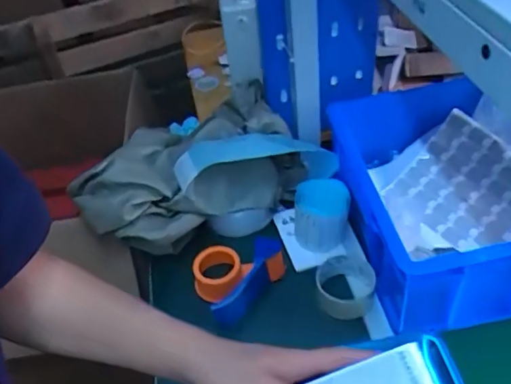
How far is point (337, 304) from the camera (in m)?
0.68
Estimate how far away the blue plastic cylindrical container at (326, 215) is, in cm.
76.4
